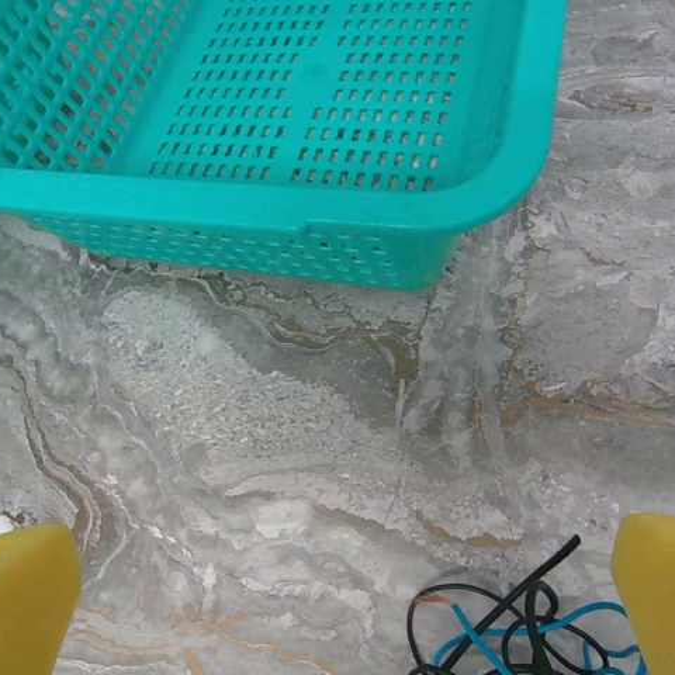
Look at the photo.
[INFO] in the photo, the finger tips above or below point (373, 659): Above
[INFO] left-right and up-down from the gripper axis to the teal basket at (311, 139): Left 2 centimeters, up 4 centimeters
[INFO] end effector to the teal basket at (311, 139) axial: 25 centimeters
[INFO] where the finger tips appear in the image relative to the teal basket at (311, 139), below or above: Below
